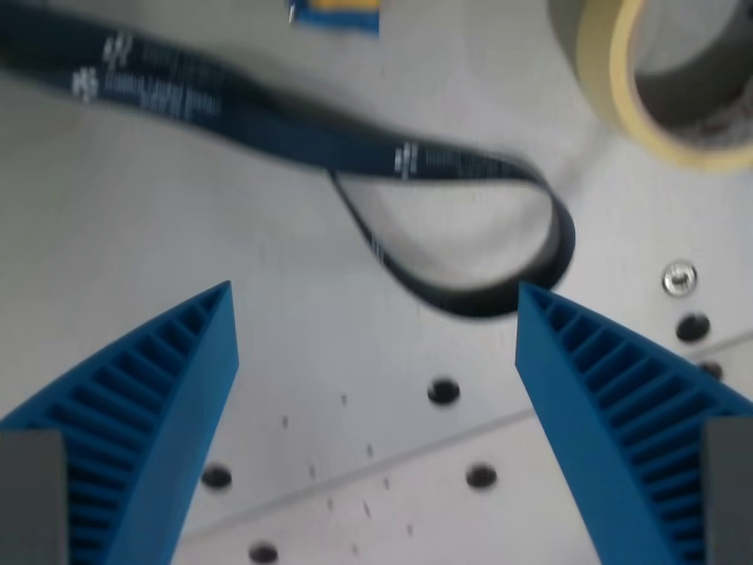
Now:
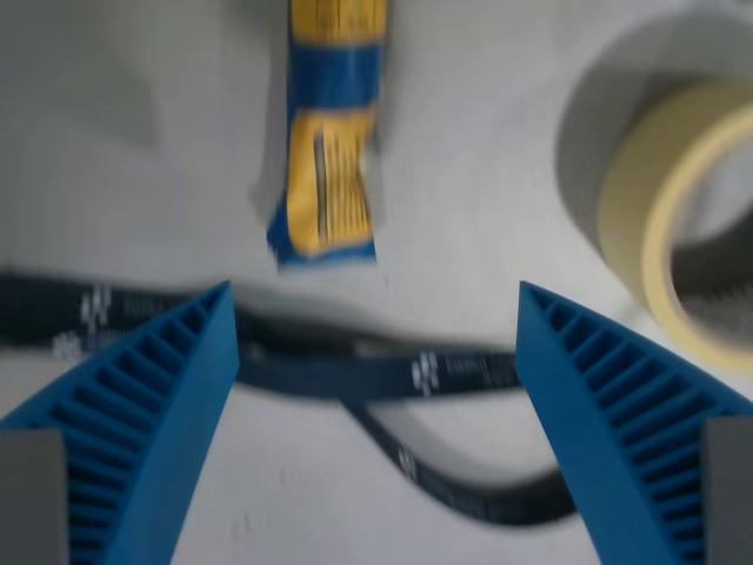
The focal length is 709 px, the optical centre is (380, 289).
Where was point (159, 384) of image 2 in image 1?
on the gripper
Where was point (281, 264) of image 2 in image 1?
[295, 17]
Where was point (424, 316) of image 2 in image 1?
[412, 110]
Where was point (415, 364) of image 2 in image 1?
[399, 151]
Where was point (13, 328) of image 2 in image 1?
[39, 59]
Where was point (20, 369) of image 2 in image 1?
[38, 104]
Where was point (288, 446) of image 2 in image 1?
[273, 222]
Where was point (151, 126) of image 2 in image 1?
out of view
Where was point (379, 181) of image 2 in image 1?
out of view
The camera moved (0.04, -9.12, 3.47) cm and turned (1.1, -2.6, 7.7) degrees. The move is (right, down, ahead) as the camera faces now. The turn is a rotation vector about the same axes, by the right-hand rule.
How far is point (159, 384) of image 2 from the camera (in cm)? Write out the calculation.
Same point in image 1: it moves with the camera, so can't triangulate
Depth by eye ~ 11.8 cm
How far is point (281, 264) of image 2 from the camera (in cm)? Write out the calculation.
Same point in image 1: (295, 17)
Lens distortion: small
Without the rotation = (295, 17) rotated by (-1.1, 2.6, -7.7) degrees = (294, 45)
Disparity in y = 45 - 264 = -219 px
Pixels from centre = 45 - 289 = -244 px
Depth = (focal length * move down - pixels from centre * move ahead) / disparity = (709 * (-9.12) - (-244) * 3.47) / (-219) = (-6466.08 - (-846.68)) / (-219) = -5619.4 / (-219) = 25.7 cm
